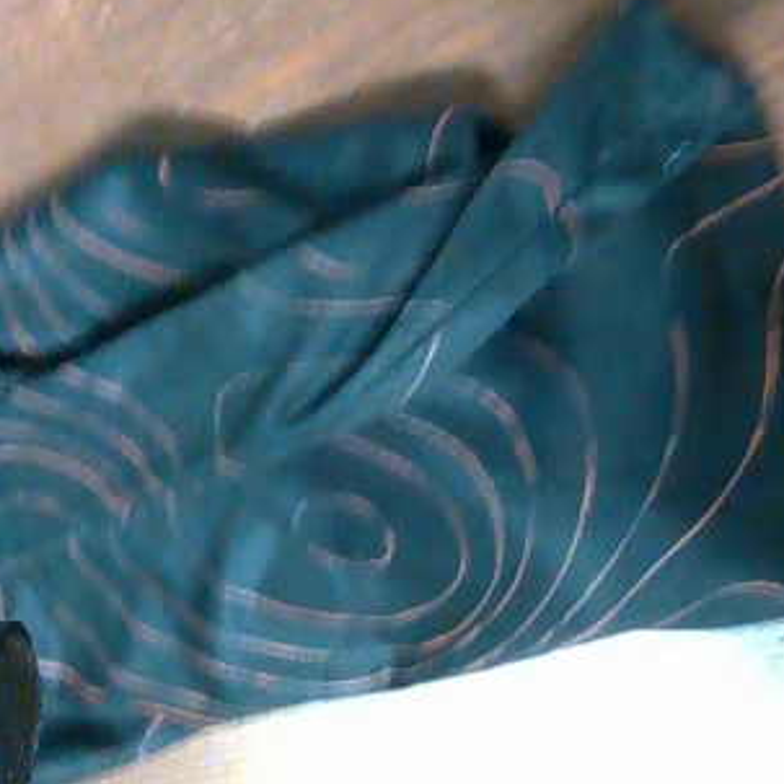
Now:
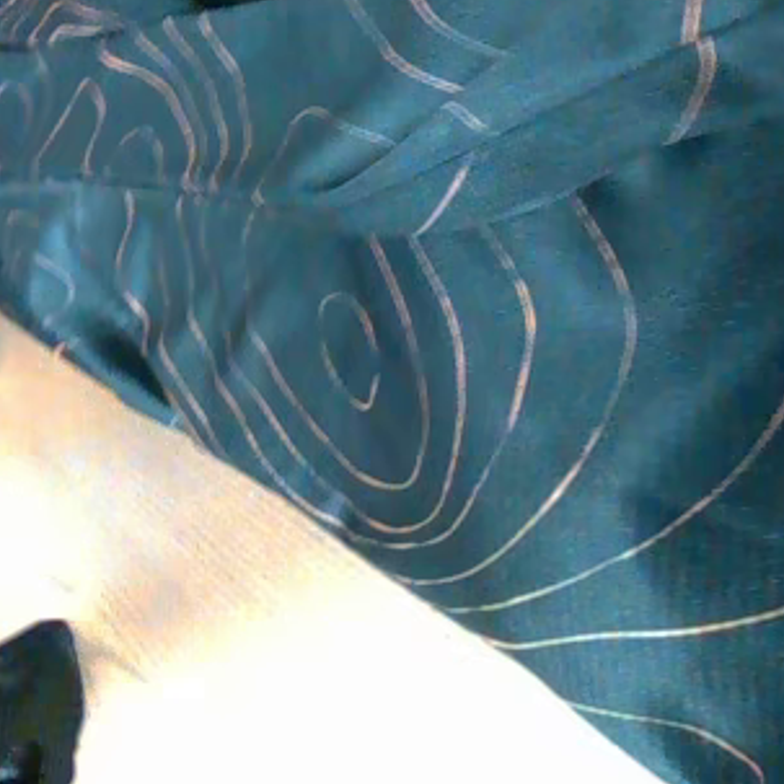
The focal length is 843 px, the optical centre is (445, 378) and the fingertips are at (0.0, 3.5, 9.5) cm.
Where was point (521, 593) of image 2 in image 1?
[589, 585]
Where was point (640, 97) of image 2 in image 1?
[541, 250]
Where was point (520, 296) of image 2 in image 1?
[489, 402]
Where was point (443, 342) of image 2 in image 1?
[447, 465]
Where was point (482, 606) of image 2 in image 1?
[563, 619]
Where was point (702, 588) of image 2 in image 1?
[695, 492]
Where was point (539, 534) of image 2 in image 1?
[587, 532]
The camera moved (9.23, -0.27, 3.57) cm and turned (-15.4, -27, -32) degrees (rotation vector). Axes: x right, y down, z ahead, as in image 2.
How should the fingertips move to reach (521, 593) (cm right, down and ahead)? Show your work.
Match in image 1: (589, 585)
Lens distortion: small
Without the rotation = (589, 585) rotated by (15.4, 27, 32) degrees = (933, 548)
Parallax in x = 933 - 521 = 412 px
Pixels from centre = 933 - 445 = 488 px
Depth = (focal length × move right - pixels from centre × move ahead) / parallax = (843 × 9.23 - 488 × 3.57) / 412 = (7780.89 - 1742.16) / 412 = 6038.73 / 412 = 14.7 cm
Right of the camera = (x - centre x) × depth / focal length = (521 - 445) × 14.7 / 843 = 1.3 cm
Down from the camera = (y - centre y) × depth / focal length = (593 - 378) × 14.7 / 843 = 3.7 cm
Offset = (right, down, depth) - fingertips = (1.3, 3.7, 14.7) - (0.0, 3.5, 9.5) = (1.3, 0.2, 5.2) cm
Is that point where the fingertips would close? no
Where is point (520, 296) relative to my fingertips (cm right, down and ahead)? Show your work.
Match in image 1: (489, 402)
Lens distortion: small
Without the rotation = (489, 402) rotated by (15.4, 27, 32) degrees = (962, 314)
Parallax in x = 962 - 520 = 442 px
Pixels from centre = 962 - 445 = 517 px
Depth = (focal length × move right - pixels from centre × move ahead) / parallax = (843 × 9.23 - 517 × 3.57) / 442 = (7780.89 - 1845.69) / 442 = 5935.2 / 442 = 13.4 cm
Right of the camera = (x - centre x) × depth / focal length = (520 - 445) × 13.4 / 843 = 1.2 cm
Down from the camera = (y - centre y) × depth / focal length = (296 - 378) × 13.4 / 843 = -1.3 cm
Offset = (right, down, depth) - fingertips = (1.2, -1.3, 13.4) - (0.0, 3.5, 9.5) = (1.2, -4.8, 3.9) cm
Is that point where the fingertips would close? no
